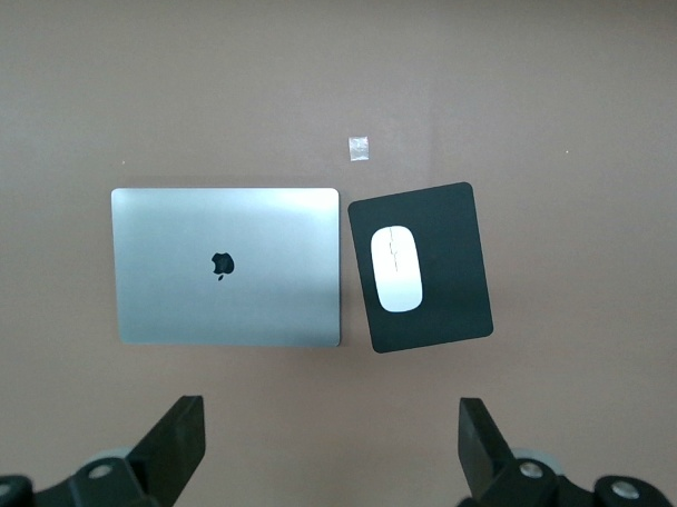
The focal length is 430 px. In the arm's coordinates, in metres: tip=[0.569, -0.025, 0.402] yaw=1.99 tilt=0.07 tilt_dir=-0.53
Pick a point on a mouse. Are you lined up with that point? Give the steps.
Mouse: at (394, 254)
Where the gripper would land: (369, 252)
Error right in the image ≈ 0.033 m
Error up in the image ≈ -0.002 m
Image right, in the arm's axes = (cos(yaw), sin(yaw)) = (cos(1.99), sin(1.99)) = (-0.407, 0.913)
Image up, in the arm's axes = (-sin(yaw), cos(yaw)) = (-0.913, -0.407)
Move = error right × image right + error up × image up = 0.033 × (-0.407, 0.913) + (-0.002) × (-0.913, -0.407) = (-0.012, 0.031) m
Target = tip + move = (0.569, -0.025) + (-0.012, 0.031) = (0.557, 0.006) m
Distance to move = √((-0.012)² + 0.031²) = 0.033 m
Lined up (within 0.02 m)? 0.033 ≥ 0.02, so no
